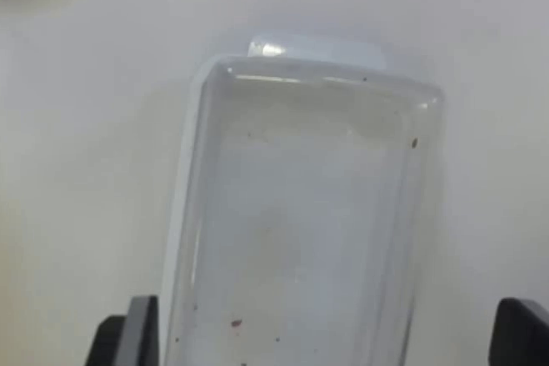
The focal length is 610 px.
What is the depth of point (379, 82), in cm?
26.4
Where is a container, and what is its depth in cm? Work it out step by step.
Pixel: (312, 129)
Edge pixels: (170, 227), (416, 264)
Size in pixels = √((416 - 170)² + (264 - 227)²) = 249 px
True size ≈ 11.0 cm
Distance from the camera = focal length · true size / size in pixels = 610 · 11.0 / 249 = 26.9 cm
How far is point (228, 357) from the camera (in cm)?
27.6
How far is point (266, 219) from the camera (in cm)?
27.0
